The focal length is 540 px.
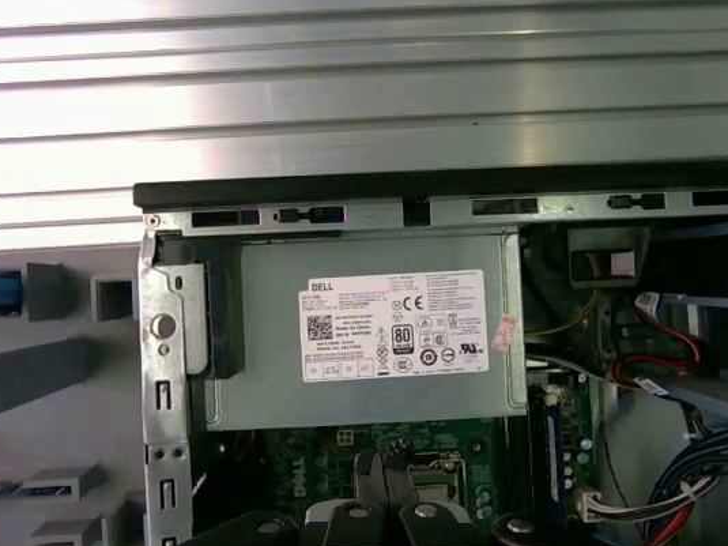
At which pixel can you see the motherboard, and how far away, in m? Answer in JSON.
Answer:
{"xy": [324, 454], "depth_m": 0.358}

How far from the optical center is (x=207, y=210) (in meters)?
0.211

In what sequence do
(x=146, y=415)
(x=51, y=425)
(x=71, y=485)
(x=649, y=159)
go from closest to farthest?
(x=146, y=415)
(x=71, y=485)
(x=51, y=425)
(x=649, y=159)

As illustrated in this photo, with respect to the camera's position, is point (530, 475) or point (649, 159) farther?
point (649, 159)

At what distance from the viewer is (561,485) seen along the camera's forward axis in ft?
1.114

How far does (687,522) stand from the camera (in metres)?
0.387

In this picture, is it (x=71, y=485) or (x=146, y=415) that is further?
(x=71, y=485)

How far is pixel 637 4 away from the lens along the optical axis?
392mm

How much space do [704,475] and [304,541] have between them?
30.6 cm

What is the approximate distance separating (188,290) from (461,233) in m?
0.112

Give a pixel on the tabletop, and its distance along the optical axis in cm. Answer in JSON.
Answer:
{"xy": [350, 67], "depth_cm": 38.2}

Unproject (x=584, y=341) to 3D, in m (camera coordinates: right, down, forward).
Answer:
(0.152, 0.047, 0.375)

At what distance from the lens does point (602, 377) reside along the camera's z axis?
35.9 cm

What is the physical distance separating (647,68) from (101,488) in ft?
1.602

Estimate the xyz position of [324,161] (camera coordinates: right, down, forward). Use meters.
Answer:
(-0.028, -0.079, 0.381)

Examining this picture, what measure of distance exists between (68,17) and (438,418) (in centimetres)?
37.4

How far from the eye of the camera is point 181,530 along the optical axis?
0.205 meters

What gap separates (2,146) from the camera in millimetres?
370

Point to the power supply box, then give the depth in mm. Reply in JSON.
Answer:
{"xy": [391, 326], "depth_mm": 223}

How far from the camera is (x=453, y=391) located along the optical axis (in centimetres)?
22.4
